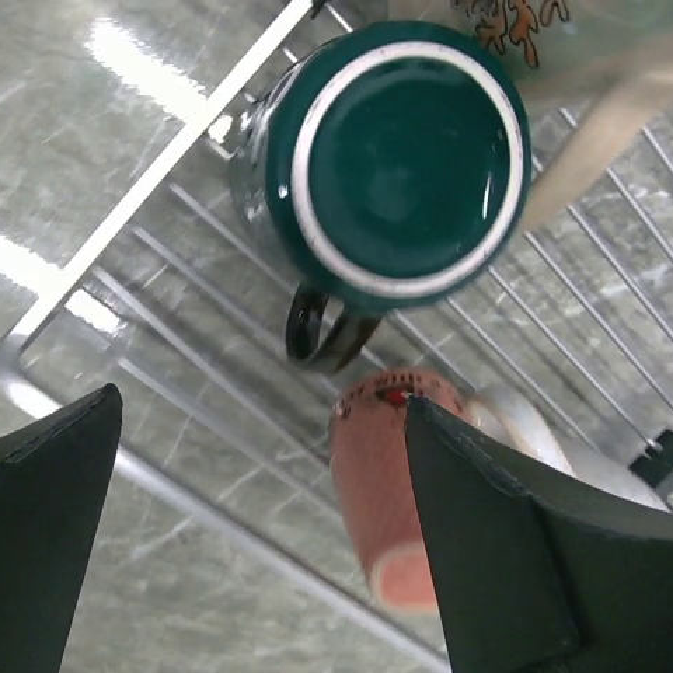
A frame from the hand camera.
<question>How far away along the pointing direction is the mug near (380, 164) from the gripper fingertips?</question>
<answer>54 millimetres</answer>
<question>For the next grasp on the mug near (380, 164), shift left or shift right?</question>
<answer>Right</answer>
